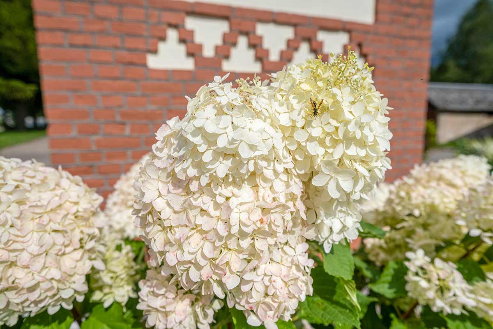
The white hydrangea flower head at (332, 140) and the green leaf at (391, 281) sit about 288 mm from each other.
Along its longest axis, the white hydrangea flower head at (332, 140) measures 176 mm.
Of the green leaf at (391, 281) and the white hydrangea flower head at (332, 140), the lower depth value goes to the white hydrangea flower head.
In camera coordinates, the white flower cluster in background at (115, 270) has a depth of 480 mm.
The real width of the green leaf at (391, 281) is roughly 57 mm.
